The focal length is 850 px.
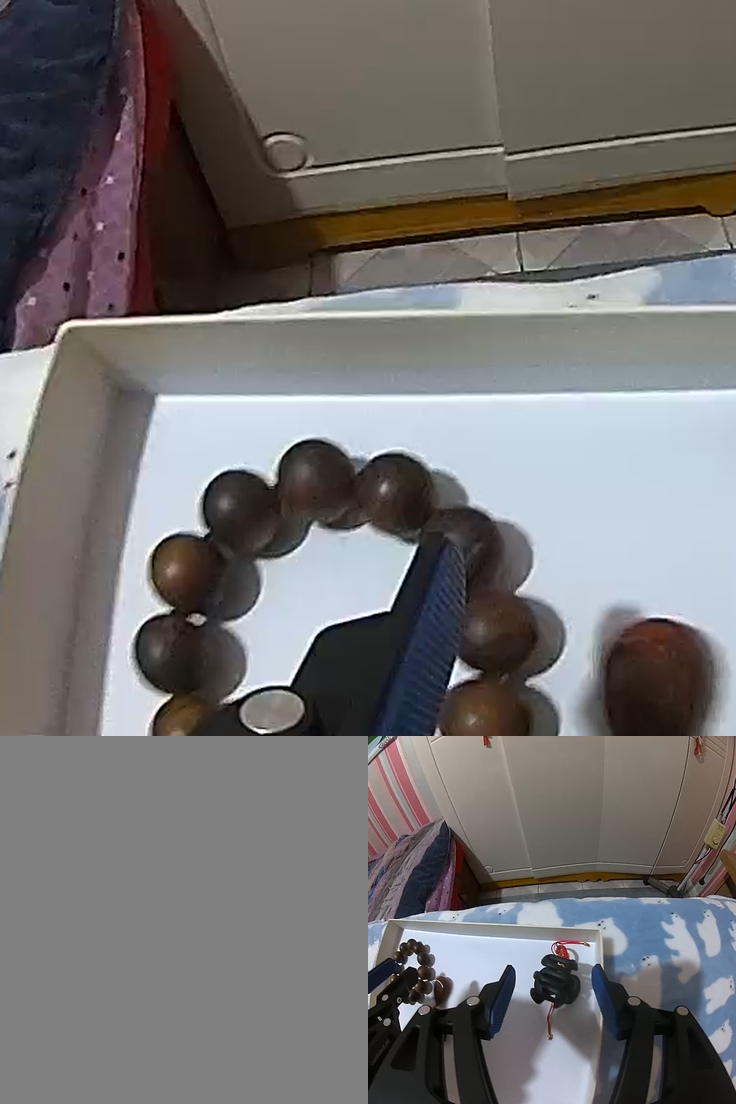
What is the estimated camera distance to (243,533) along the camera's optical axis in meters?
0.194

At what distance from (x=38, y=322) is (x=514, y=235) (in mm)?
759

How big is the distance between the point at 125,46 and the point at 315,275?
511 millimetres

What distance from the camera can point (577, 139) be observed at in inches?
41.37

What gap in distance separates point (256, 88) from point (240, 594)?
2.936 ft

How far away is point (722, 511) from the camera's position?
0.608ft

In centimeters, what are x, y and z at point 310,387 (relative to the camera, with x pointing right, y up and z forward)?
(-1.5, -0.5, 22.0)

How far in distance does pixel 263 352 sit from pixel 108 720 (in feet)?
0.327

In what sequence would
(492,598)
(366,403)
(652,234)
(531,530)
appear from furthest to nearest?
(652,234), (366,403), (531,530), (492,598)

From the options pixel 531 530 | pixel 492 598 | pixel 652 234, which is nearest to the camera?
pixel 492 598

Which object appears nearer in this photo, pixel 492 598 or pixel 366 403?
pixel 492 598

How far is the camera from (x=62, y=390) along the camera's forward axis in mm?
207

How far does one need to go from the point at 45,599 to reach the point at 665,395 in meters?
0.163

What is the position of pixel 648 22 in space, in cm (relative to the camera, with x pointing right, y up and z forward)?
(31.1, 40.6, 89.1)

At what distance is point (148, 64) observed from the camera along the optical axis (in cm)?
86.4

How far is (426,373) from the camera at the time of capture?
0.685 feet

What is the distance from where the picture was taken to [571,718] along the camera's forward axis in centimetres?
17.0

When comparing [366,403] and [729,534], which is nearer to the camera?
[729,534]

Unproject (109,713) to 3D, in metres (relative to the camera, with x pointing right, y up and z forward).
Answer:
(-0.068, -0.083, 0.191)

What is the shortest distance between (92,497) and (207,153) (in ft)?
3.065

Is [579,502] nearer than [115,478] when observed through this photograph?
Yes

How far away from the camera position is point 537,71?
96.5 centimetres

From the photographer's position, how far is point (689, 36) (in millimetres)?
902
